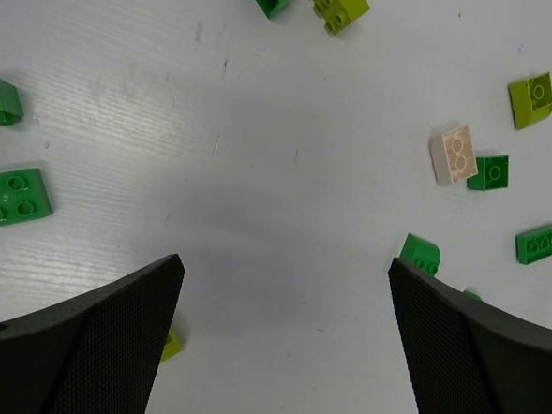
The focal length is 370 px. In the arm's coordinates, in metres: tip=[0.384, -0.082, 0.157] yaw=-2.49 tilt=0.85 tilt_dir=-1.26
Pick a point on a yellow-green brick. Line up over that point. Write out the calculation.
Yellow-green brick: at (340, 7)
Going straight down, the gripper lands at: (226, 224)
Gap right in the image ~ 0.079 m
Gap up in the image ~ 0.161 m
Image right, in the arm's axes = (cos(yaw), sin(yaw)) = (cos(-2.49), sin(-2.49)) = (-0.795, -0.606)
Image up, in the arm's axes = (-sin(yaw), cos(yaw)) = (0.606, -0.795)
Move = gap right * image right + gap up * image up = 0.079 * (-0.795, -0.606) + 0.161 * (0.606, -0.795) = (0.035, -0.176) m
Goal = tip + move = (0.384, -0.082) + (0.035, -0.176) = (0.419, -0.258) m
Length of the move = sqrt(0.035**2 + (-0.176)**2) = 0.179 m
Lined up to begin with (within 0.02 m)? 0.179 >= 0.02, so no
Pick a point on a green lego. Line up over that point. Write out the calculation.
Green lego: at (531, 96)
Going straight down, the gripper lands at: (226, 224)
Gap right in the image ~ 0.290 m
Gap up in the image ~ 0.118 m
Image right, in the arm's axes = (cos(yaw), sin(yaw)) = (cos(-2.49), sin(-2.49)) = (-0.795, -0.606)
Image up, in the arm's axes = (-sin(yaw), cos(yaw)) = (0.606, -0.795)
Move = gap right * image right + gap up * image up = 0.290 * (-0.795, -0.606) + 0.118 * (0.606, -0.795) = (-0.159, -0.270) m
Goal = tip + move = (0.384, -0.082) + (-0.159, -0.270) = (0.225, -0.352) m
Length of the move = sqrt((-0.159)**2 + (-0.270)**2) = 0.313 m
Lined up to begin with (within 0.02 m)? 0.313 >= 0.02, so no
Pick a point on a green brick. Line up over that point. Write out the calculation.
Green brick: at (23, 197)
Going straight down, the gripper lands at: (226, 224)
Gap right in the image ~ -0.128 m
Gap up in the image ~ 0.023 m
Image right, in the arm's axes = (cos(yaw), sin(yaw)) = (cos(-2.49), sin(-2.49)) = (-0.795, -0.606)
Image up, in the arm's axes = (-sin(yaw), cos(yaw)) = (0.606, -0.795)
Move = gap right * image right + gap up * image up = -0.128 * (-0.795, -0.606) + 0.023 * (0.606, -0.795) = (0.116, 0.059) m
Goal = tip + move = (0.384, -0.082) + (0.116, 0.059) = (0.500, -0.023) m
Length of the move = sqrt(0.116**2 + 0.059**2) = 0.130 m
Lined up to begin with (within 0.02 m)? 0.130 >= 0.02, so no
